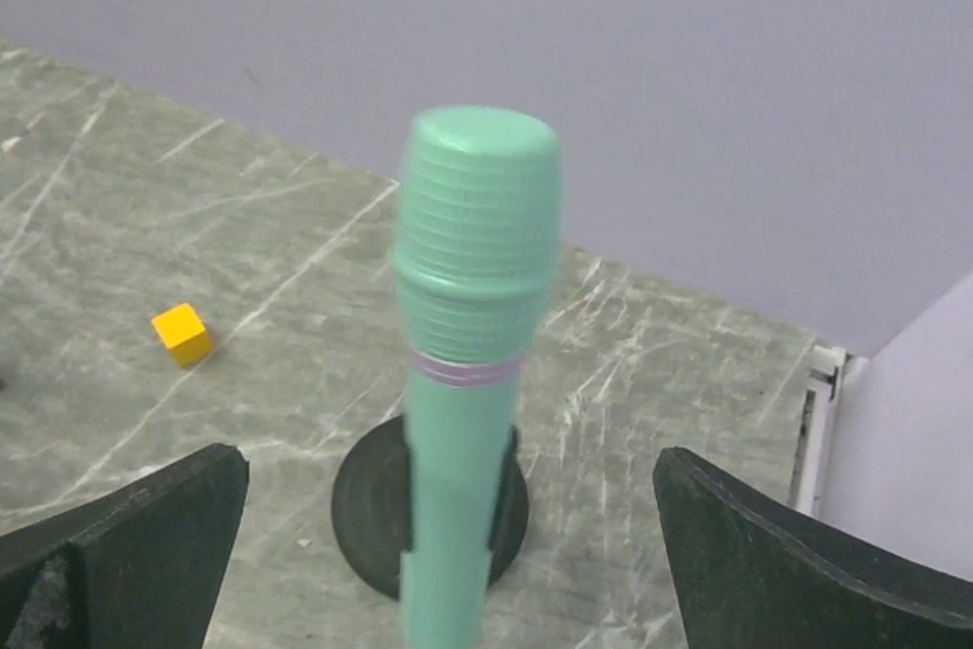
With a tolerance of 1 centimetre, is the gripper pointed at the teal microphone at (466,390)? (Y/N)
N.
